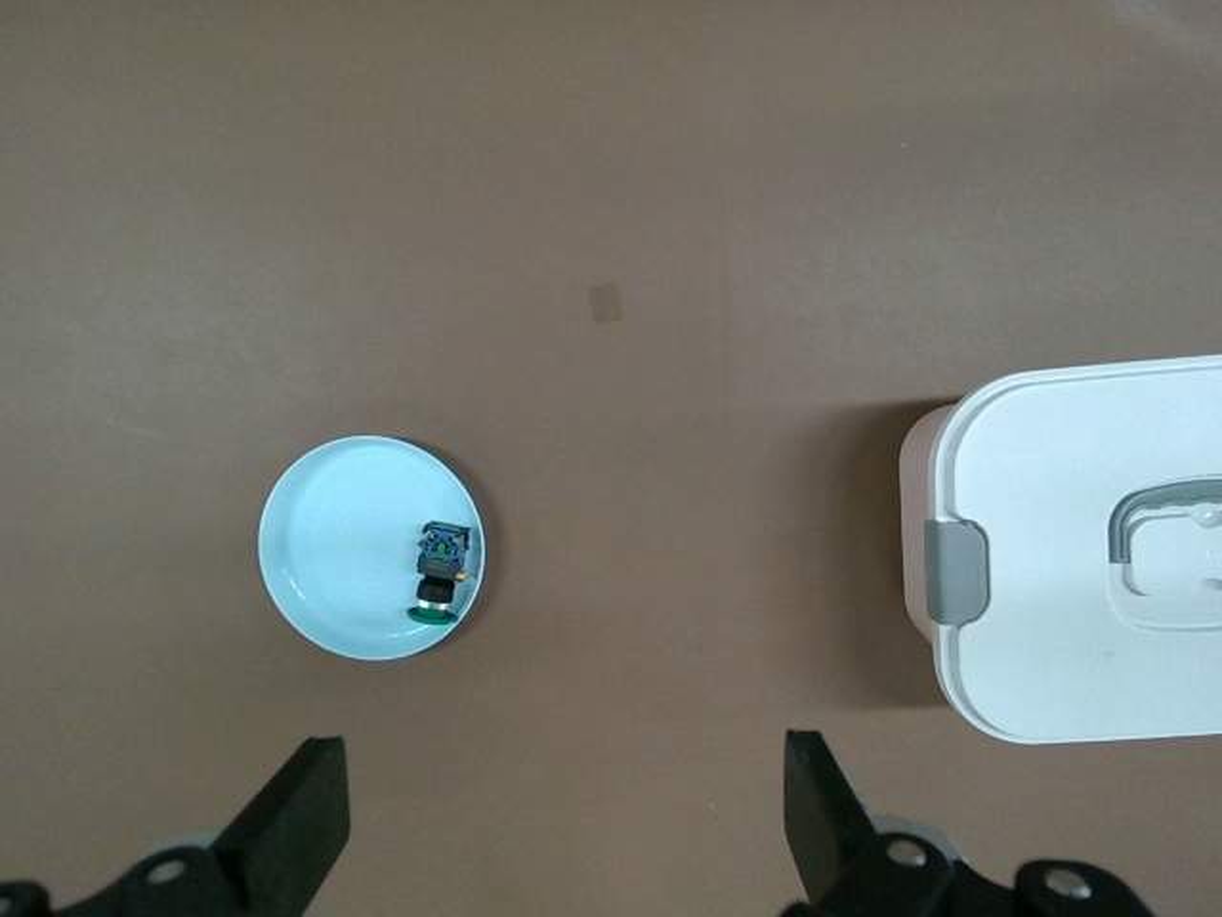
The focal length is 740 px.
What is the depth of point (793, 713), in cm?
62.3
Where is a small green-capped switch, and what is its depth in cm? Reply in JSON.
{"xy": [443, 572], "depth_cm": 58.5}
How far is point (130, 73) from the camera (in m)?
0.582
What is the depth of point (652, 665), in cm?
62.1
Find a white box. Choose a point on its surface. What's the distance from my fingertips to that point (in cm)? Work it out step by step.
Where the fingertips would meet: at (570, 746), depth ≈ 16.4 cm
White box: at (1089, 556), depth ≈ 45.2 cm
Ahead = object depth - fingertip depth = 45.2 - 16.4 = 28.8 cm
Right of the fingertips ≈ 30.1 cm
Down from the fingertips ≈ -0.7 cm
Straight-line distance = √(ahead² + right² + down²) = √(28.8² + 30.1² + (-0.7)²) = 41.7 cm
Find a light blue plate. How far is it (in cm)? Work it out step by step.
Location: (344, 556)
Opposite edges: (258, 548), (485, 548)
Size in pixels = 485 - 258 = 227 px
Actual size ≈ 18.6 cm
Distance = focal length · actual size / size in pixels = 740 · 18.6 / 227 = 60.6 cm
